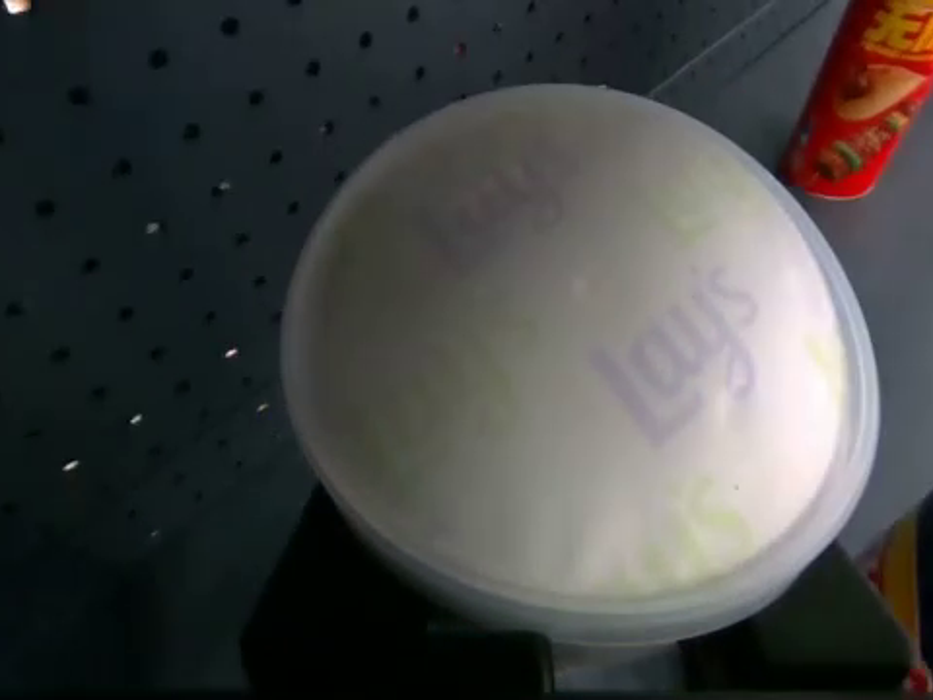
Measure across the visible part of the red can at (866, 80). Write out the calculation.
Physical size ≈ 6.5 cm
Edges: (826, 56), (918, 111)
Size in pixels = √((918 − 826)² + (111 − 56)²) = 107 px
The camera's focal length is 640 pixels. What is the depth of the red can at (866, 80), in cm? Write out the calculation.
Distance from the camera = focal length × physical size ÷ size in pixels = 640 × 6.5 ÷ 107 = 38.9 cm
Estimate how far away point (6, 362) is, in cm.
20.9
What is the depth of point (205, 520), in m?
0.320
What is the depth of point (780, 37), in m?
0.578
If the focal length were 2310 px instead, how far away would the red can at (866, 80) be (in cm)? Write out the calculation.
Distance from the camera = focal length × physical size ÷ size in pixels = 2310 × 6.5 ÷ 107 = 140.3 cm
